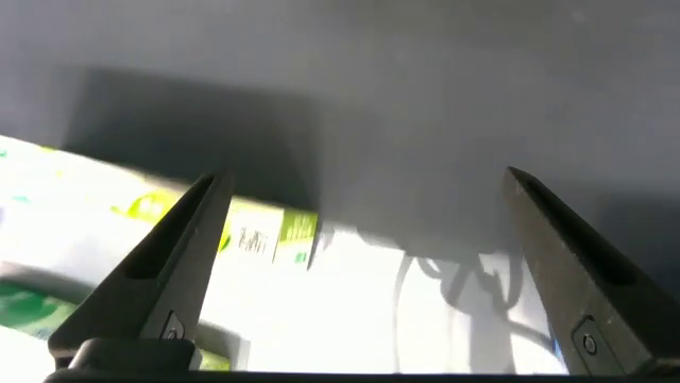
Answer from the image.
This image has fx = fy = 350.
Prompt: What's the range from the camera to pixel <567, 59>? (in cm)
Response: 19.4

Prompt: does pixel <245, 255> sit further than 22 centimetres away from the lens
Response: no

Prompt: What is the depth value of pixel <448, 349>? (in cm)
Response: 19.1

